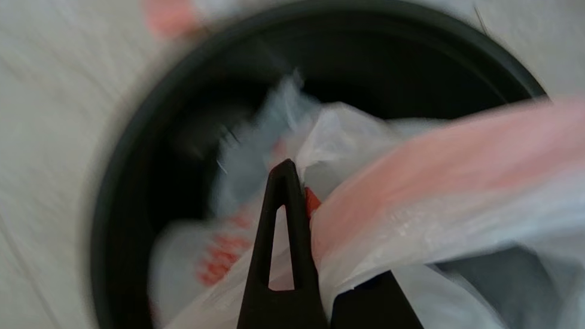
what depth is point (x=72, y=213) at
0.422 meters
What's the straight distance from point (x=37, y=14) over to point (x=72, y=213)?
0.222 meters
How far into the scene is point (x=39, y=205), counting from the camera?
0.418 meters
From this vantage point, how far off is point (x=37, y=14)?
0.422 meters
